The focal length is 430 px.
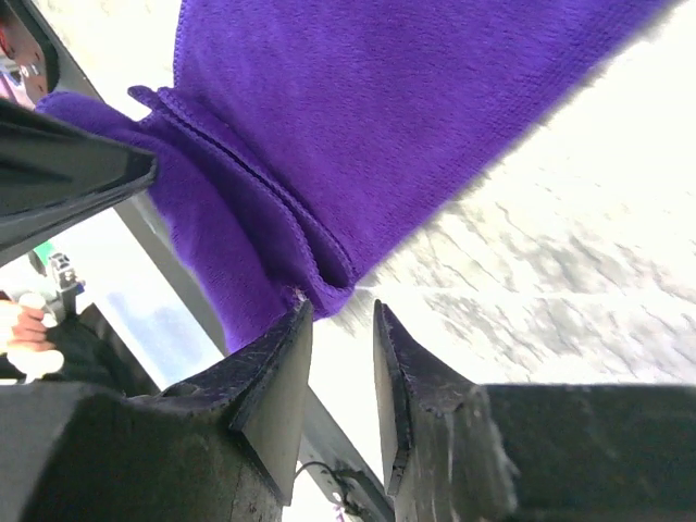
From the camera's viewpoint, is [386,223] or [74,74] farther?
[74,74]

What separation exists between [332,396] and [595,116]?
0.848 ft

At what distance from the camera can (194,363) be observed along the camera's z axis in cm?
50.6

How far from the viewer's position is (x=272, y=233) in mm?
203

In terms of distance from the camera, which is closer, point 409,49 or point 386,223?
point 409,49

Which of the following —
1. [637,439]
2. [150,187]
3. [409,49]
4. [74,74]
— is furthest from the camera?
[74,74]

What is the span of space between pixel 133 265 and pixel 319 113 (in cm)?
38.2

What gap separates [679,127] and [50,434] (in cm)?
13.6

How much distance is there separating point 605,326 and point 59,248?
804 mm

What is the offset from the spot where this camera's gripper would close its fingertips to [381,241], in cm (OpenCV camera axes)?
(1.6, -2.6, 3.8)

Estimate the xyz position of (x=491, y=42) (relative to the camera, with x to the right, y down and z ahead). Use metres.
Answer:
(0.038, -0.062, 0.122)

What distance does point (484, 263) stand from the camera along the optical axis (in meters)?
0.17

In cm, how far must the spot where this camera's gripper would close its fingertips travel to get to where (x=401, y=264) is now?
5.7

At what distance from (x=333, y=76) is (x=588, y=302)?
0.12 meters

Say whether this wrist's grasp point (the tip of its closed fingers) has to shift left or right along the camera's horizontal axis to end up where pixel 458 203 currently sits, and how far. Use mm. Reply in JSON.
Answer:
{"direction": "right", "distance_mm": 44}

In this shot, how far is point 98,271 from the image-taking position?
0.60m

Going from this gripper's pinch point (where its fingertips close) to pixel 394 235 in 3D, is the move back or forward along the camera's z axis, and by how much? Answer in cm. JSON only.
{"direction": "forward", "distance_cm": 3.1}

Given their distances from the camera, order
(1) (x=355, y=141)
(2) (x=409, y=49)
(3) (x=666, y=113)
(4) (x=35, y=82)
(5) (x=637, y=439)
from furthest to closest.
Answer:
(4) (x=35, y=82)
(1) (x=355, y=141)
(2) (x=409, y=49)
(3) (x=666, y=113)
(5) (x=637, y=439)

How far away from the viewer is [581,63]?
0.366 feet

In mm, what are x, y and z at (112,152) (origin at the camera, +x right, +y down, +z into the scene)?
(-102, -45, 178)

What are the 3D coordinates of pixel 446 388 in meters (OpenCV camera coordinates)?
(0.016, 0.023, 0.075)

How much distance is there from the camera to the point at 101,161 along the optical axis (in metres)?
0.17

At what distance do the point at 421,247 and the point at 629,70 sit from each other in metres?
0.10

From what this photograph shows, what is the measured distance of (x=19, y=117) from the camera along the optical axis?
0.16 meters

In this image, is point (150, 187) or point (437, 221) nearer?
point (437, 221)

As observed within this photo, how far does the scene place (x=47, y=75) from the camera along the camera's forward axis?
34.7 cm

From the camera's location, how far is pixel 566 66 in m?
0.11
